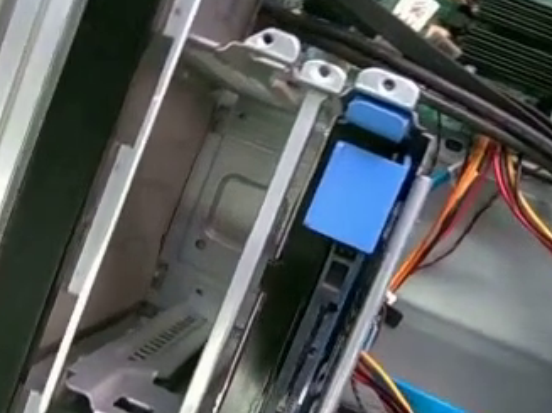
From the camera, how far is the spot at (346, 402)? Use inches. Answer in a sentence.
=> In camera coordinates, the spot at (346, 402) has a depth of 13.4 inches.
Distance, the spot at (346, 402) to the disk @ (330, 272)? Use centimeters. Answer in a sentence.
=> Measured point to point, the spot at (346, 402) and the disk @ (330, 272) are 16.9 centimeters apart.
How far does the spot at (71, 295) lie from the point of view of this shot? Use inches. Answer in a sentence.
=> The spot at (71, 295) is at a depth of 7.4 inches.
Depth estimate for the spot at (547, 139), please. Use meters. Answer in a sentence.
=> The range from the camera to the spot at (547, 139) is 0.254 meters.
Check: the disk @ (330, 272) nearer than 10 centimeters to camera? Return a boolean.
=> false
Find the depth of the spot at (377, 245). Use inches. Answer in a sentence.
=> The spot at (377, 245) lies at roughly 7.6 inches from the camera.
